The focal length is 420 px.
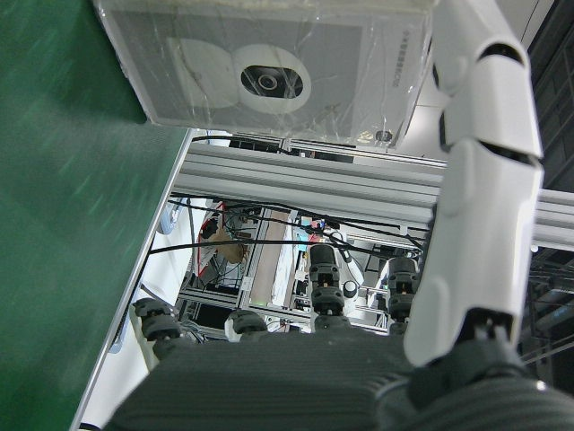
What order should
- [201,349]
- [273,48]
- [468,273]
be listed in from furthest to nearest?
1. [273,48]
2. [201,349]
3. [468,273]

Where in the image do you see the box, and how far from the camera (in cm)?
(268, 63), 18.6 cm

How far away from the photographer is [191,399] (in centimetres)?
8.2

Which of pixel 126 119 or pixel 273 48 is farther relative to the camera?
pixel 126 119

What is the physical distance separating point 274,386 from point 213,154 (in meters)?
0.433

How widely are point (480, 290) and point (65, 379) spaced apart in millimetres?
223

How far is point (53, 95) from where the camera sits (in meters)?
0.159

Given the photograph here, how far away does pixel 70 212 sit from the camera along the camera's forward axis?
7.60 inches

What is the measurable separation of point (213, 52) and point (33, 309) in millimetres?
136

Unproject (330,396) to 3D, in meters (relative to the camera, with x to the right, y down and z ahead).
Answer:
(0.008, 0.035, 0.082)

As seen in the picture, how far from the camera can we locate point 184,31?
178 mm

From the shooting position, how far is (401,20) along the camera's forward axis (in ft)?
0.510

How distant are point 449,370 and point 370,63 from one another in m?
0.138

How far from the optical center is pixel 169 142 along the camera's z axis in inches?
11.89

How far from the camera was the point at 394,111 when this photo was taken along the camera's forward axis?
201mm

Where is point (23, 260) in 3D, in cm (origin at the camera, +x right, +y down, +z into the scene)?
(-10.5, 1.7, 16.5)

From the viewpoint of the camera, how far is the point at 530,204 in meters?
0.082

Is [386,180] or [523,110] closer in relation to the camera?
[523,110]
